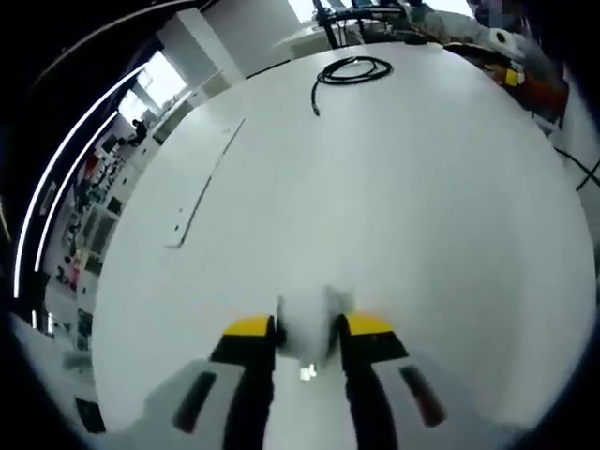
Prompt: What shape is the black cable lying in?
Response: A loose coil with a trailing end

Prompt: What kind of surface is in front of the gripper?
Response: It is a smooth, white tabletop in a large indoor room.

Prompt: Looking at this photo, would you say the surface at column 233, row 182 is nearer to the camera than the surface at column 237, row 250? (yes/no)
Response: no

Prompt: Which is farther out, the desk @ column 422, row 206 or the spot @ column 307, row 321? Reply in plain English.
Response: Out of the desk @ column 422, row 206 and the spot @ column 307, row 321, the one further from the camera is the desk.

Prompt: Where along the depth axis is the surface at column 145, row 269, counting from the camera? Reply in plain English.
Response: The photo places the surface at column 145, row 269 at a depth of 27cm.

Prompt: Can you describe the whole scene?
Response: A gripper with yellow-and-black fingers is holding a blurry white object above a large white table. A coiled black cable lies toward the far side, and there is a long, thin slot or dark line on the left. Beyond the table is a room with bright strip lights, windows and cluttered work areas.

